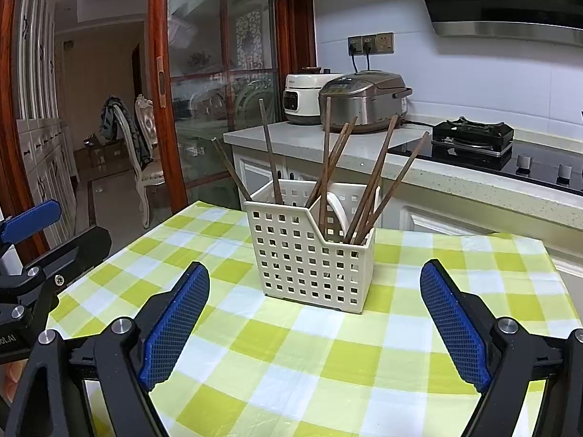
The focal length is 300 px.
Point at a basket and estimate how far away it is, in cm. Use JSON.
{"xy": [303, 267], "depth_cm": 35.0}
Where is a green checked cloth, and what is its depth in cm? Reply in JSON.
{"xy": [279, 394], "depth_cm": 24.4}
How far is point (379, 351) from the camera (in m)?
0.29
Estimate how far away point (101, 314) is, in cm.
33.1
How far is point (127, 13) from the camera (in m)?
3.38
